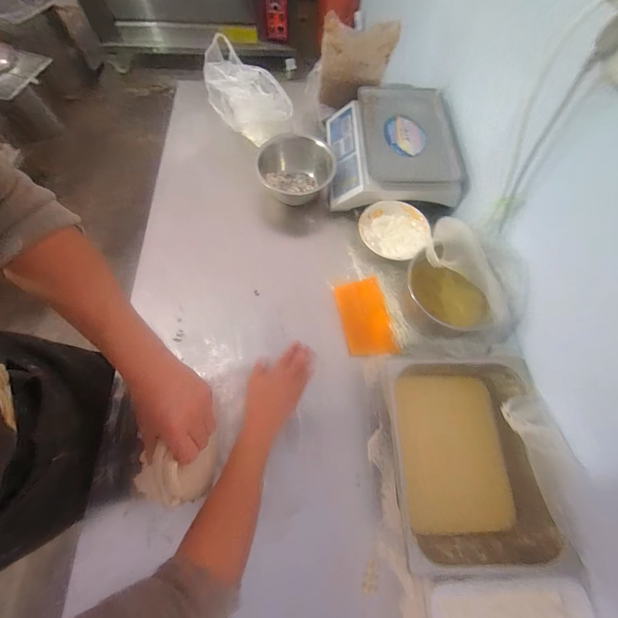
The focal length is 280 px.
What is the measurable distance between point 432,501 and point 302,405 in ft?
1.04

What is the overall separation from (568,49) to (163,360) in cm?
65.6

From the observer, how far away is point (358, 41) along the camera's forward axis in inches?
26.94

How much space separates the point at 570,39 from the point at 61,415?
3.041ft

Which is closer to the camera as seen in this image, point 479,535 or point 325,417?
point 479,535

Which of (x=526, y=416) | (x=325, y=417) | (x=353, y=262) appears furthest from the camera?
(x=353, y=262)

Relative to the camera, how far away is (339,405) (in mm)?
626

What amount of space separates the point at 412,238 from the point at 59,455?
817 millimetres

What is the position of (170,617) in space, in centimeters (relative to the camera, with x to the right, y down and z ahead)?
(-12.5, 27.8, 24.9)

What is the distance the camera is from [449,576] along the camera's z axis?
42.1 centimetres

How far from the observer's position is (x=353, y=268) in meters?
0.70

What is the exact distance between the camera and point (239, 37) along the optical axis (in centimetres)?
209.3

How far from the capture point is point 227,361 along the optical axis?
23.91 inches

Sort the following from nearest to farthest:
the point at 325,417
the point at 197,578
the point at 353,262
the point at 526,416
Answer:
the point at 197,578 → the point at 526,416 → the point at 325,417 → the point at 353,262

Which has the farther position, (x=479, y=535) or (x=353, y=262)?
(x=353, y=262)

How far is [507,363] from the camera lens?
524 millimetres

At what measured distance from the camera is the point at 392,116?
75.1cm

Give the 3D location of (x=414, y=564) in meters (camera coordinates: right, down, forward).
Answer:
(0.163, 0.397, 0.431)

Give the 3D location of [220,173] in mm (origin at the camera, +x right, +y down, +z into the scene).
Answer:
(-283, -432, 885)

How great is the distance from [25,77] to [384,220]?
2.44 metres

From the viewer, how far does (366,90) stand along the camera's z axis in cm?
76.6

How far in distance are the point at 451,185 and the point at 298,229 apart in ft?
1.31

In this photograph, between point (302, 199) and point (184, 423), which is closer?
point (184, 423)
